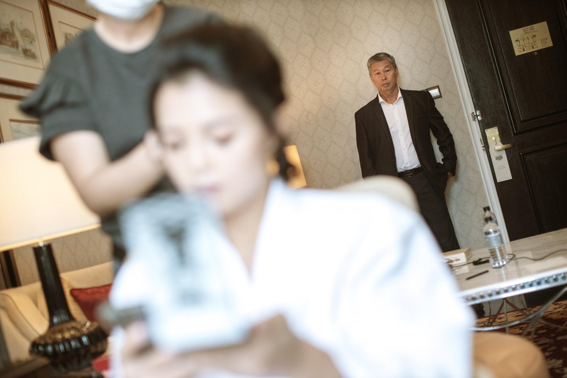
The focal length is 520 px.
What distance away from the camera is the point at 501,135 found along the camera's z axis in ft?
9.43

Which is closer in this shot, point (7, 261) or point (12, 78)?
point (12, 78)

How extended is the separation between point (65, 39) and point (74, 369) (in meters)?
0.70

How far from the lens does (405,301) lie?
29.6 inches

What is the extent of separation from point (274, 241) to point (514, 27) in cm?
253

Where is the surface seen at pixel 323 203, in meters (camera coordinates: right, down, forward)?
(0.06, 0.02, 0.79)

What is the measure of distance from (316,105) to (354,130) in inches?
14.3

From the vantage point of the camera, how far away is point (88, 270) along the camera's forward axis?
1.13 metres

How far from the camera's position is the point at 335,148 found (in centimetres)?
310

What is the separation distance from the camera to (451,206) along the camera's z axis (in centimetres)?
330

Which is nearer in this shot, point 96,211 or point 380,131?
point 96,211

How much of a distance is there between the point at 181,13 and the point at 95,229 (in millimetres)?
433

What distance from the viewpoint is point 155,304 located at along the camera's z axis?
28.7 inches

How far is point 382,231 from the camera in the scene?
768 millimetres

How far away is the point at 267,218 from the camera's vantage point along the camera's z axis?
78 cm

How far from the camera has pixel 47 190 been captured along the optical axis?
100 cm

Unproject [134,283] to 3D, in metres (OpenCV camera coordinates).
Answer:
(-0.22, 0.14, 0.77)

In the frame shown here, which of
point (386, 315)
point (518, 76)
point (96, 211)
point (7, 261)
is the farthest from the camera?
point (518, 76)

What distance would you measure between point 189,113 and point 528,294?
2730 millimetres

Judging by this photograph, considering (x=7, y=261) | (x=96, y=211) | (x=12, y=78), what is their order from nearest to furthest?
(x=96, y=211) < (x=12, y=78) < (x=7, y=261)

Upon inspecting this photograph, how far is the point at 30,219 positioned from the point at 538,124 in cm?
258

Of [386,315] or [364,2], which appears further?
[364,2]

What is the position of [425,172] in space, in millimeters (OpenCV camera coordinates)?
(824, -95, 3041)
